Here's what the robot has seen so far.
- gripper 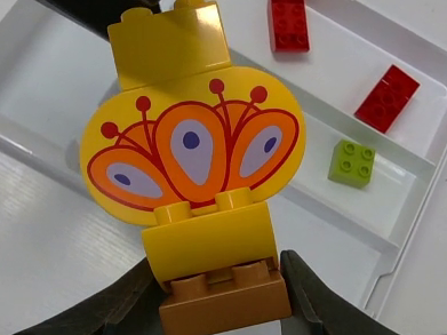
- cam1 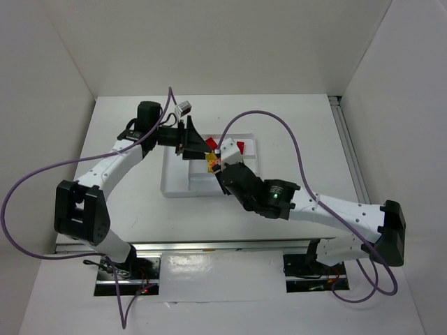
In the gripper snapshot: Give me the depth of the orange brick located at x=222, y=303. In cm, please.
The depth is 11.0 centimeters.

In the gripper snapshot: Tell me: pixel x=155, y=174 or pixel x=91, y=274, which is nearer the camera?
I'd say pixel x=155, y=174.

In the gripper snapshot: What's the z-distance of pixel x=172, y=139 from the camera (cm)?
Approximately 12.6 centimeters.

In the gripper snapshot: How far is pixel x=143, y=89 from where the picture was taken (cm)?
Somewhere near 12.7 centimeters.

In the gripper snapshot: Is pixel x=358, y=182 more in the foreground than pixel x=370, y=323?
Nope

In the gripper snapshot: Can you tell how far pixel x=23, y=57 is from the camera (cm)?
The depth is 40.1 centimeters.

